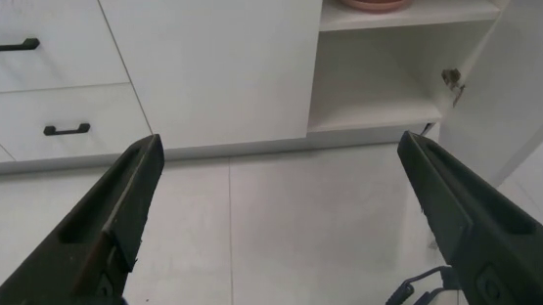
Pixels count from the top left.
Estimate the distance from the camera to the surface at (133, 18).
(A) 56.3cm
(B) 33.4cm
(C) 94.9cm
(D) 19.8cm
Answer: (A)
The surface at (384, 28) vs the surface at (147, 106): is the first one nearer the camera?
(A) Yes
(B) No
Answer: (B)
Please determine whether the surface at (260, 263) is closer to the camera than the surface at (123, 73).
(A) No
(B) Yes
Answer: (A)
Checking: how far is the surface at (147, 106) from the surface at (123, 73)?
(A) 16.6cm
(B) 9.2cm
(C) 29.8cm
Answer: (B)
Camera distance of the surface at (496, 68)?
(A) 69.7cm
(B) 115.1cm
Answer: (A)
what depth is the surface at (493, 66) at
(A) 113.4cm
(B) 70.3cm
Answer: (B)
